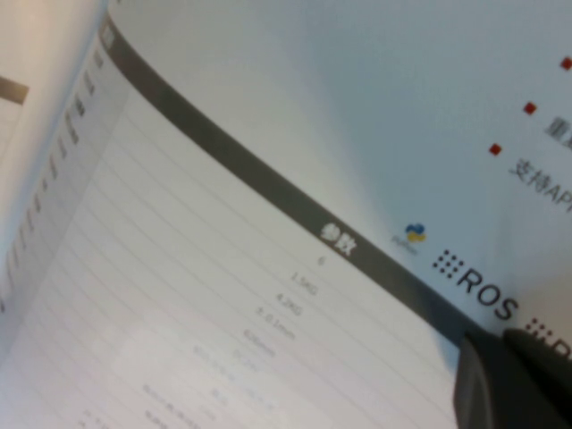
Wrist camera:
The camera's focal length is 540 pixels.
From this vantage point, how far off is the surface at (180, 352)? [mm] About 150 millimeters
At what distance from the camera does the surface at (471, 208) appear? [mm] About 110 millimeters
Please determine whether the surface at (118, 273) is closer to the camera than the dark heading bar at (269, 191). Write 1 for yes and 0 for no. 0
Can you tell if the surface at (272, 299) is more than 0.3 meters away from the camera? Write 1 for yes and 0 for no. 0
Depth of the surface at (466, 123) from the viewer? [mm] About 108 millimeters
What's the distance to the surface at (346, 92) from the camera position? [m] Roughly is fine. About 0.12 meters
